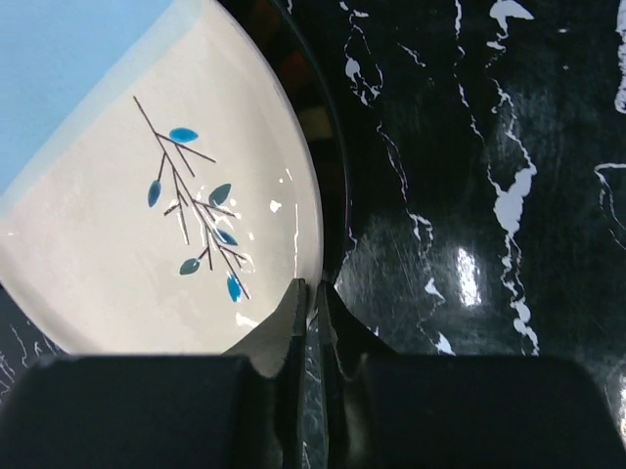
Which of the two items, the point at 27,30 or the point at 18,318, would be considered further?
the point at 18,318

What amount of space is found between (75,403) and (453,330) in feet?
0.601

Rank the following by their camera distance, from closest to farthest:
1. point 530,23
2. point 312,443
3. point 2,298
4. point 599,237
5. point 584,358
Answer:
point 530,23 < point 599,237 < point 584,358 < point 312,443 < point 2,298

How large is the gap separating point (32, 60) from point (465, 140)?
0.179m

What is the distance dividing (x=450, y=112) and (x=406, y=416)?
0.465ft

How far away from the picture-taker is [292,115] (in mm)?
129

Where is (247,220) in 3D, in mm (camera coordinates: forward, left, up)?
(156, 28, 7)

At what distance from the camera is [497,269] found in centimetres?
16.9

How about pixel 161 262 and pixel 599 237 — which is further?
pixel 161 262

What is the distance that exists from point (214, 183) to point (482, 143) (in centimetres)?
10.8

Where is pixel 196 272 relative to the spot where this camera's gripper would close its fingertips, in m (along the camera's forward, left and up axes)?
(0.024, 0.053, 0.004)

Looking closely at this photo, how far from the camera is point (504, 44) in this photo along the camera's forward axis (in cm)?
13.5

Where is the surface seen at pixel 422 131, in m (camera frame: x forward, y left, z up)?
(0.155, -0.043, 0.043)

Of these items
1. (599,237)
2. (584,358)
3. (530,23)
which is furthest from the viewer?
(584,358)

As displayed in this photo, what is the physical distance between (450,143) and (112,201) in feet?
0.492

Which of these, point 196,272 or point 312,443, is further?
point 312,443

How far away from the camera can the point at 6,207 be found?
0.192 metres

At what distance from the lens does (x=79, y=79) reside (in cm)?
15.4

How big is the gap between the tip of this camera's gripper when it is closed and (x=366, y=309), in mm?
59

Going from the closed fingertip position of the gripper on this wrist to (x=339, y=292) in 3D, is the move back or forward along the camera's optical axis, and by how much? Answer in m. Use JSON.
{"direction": "forward", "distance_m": 0.050}

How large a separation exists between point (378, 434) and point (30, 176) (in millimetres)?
211

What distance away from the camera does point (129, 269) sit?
0.605ft

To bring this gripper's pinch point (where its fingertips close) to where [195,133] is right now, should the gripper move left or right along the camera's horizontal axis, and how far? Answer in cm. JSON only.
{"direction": "left", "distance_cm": 4.5}

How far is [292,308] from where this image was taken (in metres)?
0.110

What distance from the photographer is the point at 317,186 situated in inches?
5.27

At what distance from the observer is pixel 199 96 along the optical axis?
141 mm

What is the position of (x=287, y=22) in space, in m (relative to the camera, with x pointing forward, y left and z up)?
(0.124, 0.010, 0.071)
